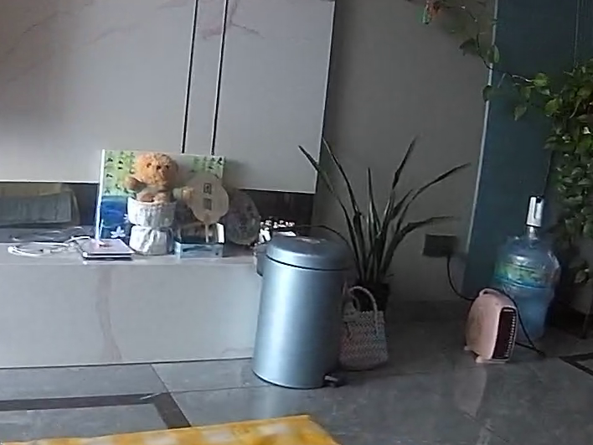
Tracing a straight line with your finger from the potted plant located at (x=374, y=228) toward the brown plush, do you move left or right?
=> left
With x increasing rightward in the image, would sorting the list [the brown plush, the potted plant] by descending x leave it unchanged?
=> no
